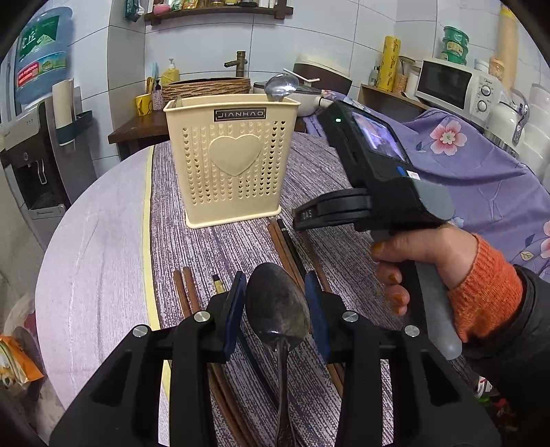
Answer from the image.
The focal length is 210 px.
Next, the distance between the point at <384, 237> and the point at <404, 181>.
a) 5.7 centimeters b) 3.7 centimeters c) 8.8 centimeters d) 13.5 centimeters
a) 5.7 centimeters
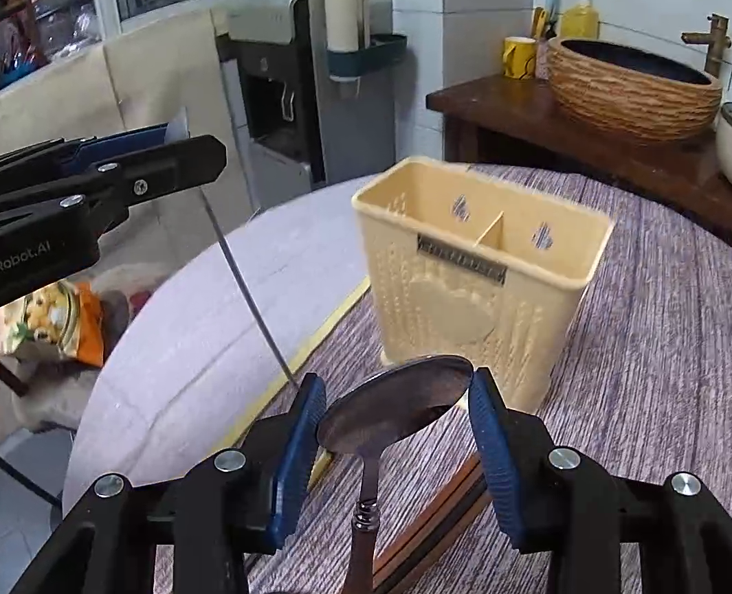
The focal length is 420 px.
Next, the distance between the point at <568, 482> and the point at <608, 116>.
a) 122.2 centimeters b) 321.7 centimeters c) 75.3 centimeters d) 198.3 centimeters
c) 75.3 centimeters
